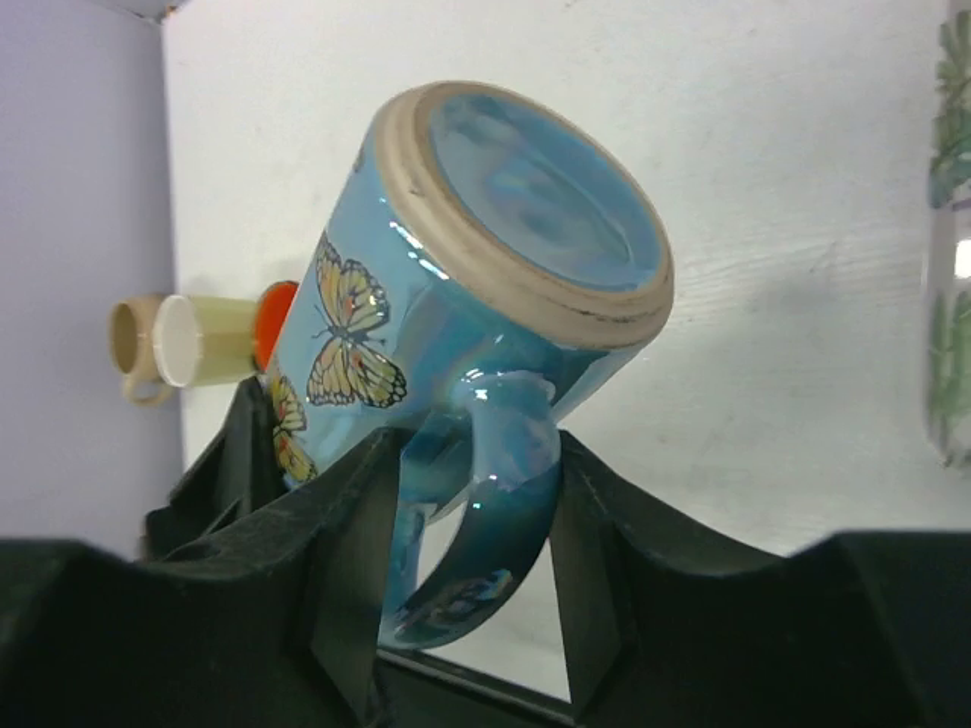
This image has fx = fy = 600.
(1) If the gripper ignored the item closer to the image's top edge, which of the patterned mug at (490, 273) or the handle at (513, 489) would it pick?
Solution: the handle
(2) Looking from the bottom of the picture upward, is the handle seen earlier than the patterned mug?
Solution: yes
